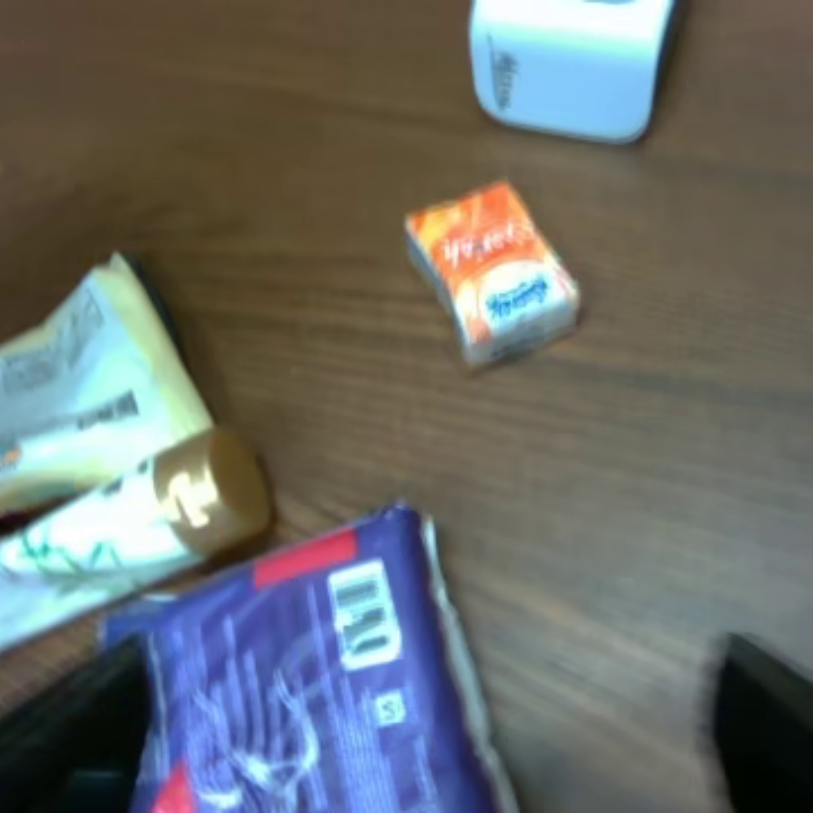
To keep away from the orange Kleenex tissue pack, should the gripper head left or head right?
Answer: Left.
Is it the white scanner or the barcode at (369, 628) that is closer to the gripper's fingertips?
Answer: The barcode.
From what you can see on screen, is the orange Kleenex tissue pack up or down from the white scanner?
Answer: Down.
